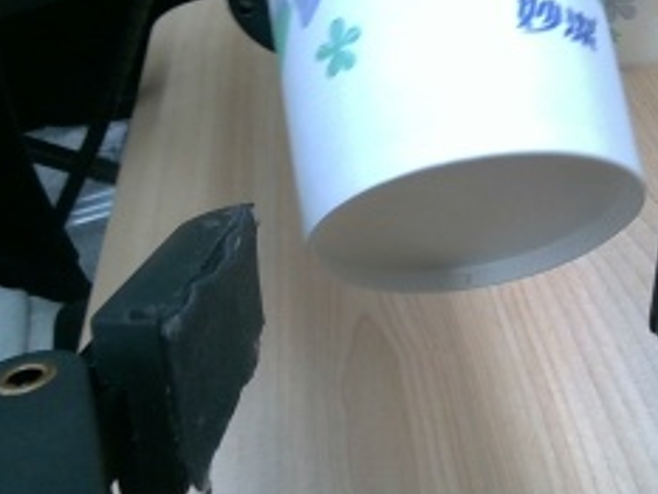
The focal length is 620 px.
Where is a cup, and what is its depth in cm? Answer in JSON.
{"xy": [470, 173], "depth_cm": 8.0}
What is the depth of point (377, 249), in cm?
9.9
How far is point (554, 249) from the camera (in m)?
0.110
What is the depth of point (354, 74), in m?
0.085
